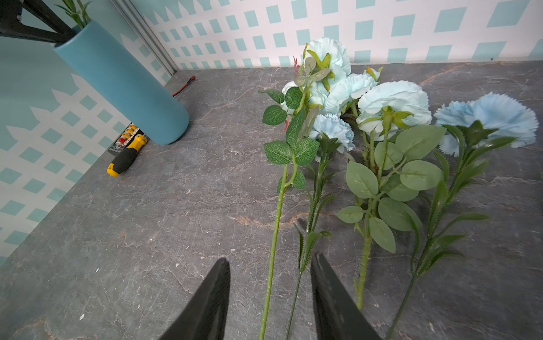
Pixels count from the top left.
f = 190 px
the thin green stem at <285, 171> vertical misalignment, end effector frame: 0.031 m down.
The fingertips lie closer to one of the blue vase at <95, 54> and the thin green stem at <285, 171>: the thin green stem.
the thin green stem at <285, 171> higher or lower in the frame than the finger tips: Higher.
